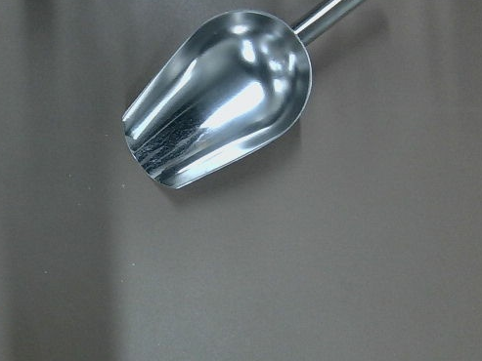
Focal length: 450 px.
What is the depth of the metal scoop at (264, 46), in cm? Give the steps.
Actual span ≈ 8.1 cm
Edge pixels: (230, 11), (310, 92)
Span in pixels = sqrt((310 - 230)^2 + (92 - 11)^2) = 114 px
Distance from the camera = focal length * actual span / span in pixels = 450 * 8.1 / 114 = 32.0 cm
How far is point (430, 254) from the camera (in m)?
0.35
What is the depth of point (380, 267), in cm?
35.4
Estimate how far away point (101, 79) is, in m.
0.36
